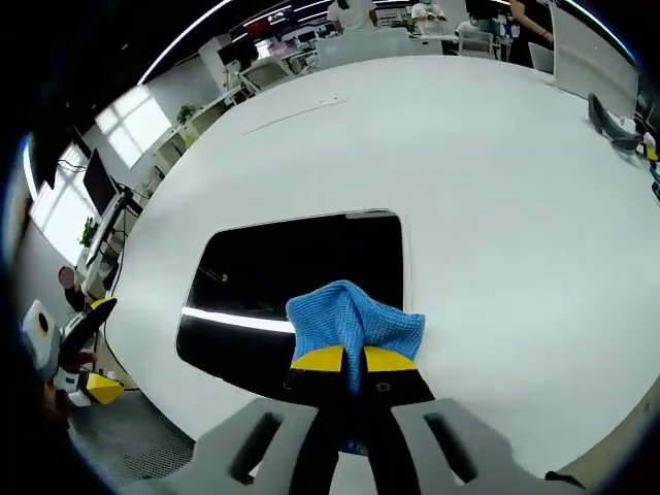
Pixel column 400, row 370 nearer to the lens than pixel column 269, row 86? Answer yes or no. yes
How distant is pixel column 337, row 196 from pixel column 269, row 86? approx 209.4 cm
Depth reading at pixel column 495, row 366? 10.0 cm.
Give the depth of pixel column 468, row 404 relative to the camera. About 9.3 cm from the camera.
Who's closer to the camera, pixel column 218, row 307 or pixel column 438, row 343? Pixel column 438, row 343 is in front.
